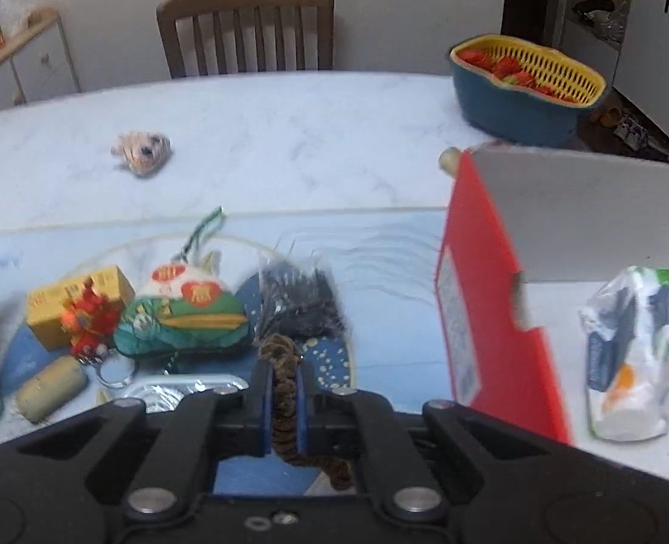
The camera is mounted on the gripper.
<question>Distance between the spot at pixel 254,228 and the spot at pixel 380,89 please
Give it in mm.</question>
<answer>295</answer>
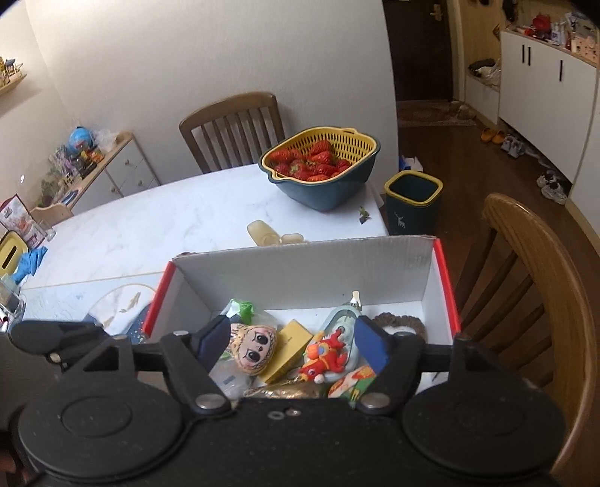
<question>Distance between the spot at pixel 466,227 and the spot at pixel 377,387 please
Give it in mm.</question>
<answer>1537</answer>
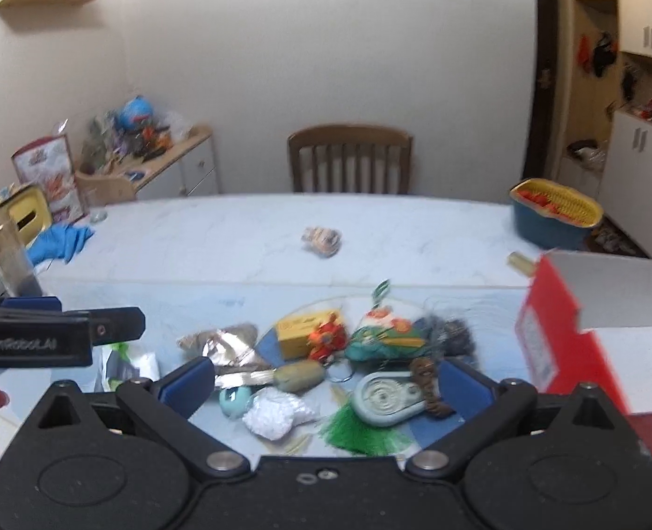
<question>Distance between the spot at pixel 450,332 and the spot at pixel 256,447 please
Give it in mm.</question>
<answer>228</answer>
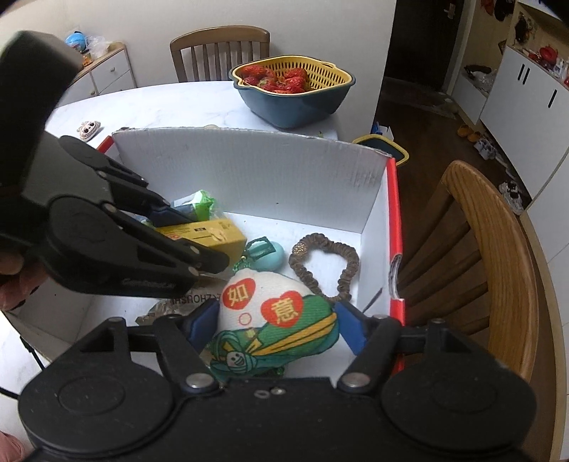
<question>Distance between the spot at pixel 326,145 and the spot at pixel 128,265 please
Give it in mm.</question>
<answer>171</answer>
